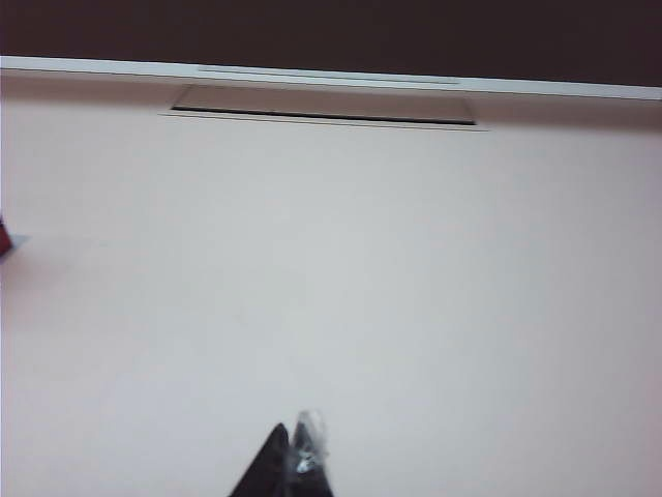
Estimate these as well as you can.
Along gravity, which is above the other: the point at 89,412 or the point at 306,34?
The point at 306,34 is higher.
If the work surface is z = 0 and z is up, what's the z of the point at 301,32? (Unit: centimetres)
Its height is 7 cm.
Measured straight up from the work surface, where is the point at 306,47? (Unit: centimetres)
It's 5 cm up.
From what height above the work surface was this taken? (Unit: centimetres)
It's 21 cm up.
